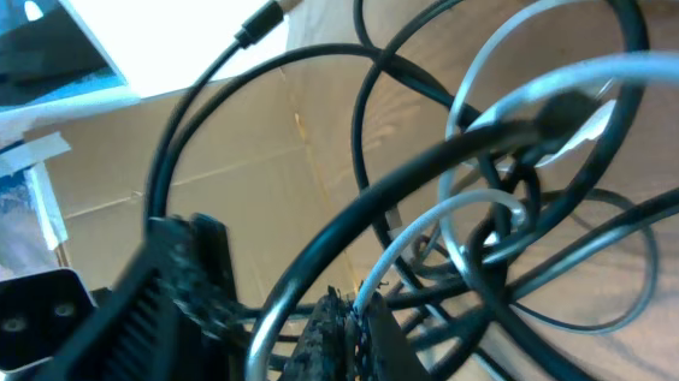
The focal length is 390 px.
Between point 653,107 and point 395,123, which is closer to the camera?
point 653,107

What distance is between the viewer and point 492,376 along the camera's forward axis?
1.466 feet

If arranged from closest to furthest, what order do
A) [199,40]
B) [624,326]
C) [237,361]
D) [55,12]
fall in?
1. [237,361]
2. [624,326]
3. [55,12]
4. [199,40]

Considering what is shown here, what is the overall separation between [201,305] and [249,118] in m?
0.901

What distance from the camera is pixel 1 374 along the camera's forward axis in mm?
143

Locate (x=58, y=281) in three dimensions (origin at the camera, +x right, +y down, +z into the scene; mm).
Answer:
(-129, 42, 178)

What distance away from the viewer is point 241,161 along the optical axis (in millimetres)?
944

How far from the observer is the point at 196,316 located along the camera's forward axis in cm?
11.1

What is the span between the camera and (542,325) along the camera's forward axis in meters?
0.333

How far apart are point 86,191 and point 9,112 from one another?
250 mm

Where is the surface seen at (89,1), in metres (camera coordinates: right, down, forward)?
(-0.383, -0.290, 0.589)

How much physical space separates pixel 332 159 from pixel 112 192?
0.505 m

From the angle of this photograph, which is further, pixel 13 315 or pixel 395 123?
pixel 395 123

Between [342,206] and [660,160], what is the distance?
2.197ft

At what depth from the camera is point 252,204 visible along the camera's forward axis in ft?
3.060

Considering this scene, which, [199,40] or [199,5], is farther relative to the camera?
[199,40]

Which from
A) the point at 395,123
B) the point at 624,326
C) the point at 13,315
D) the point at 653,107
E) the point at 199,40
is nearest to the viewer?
the point at 13,315

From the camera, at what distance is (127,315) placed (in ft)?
0.399

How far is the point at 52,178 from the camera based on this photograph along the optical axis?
33.55 inches

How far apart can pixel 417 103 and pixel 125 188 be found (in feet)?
2.418

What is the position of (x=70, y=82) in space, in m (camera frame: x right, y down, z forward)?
(-0.612, -0.247, 0.877)

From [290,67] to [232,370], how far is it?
2.782 ft

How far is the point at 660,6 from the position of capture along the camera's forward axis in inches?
7.00
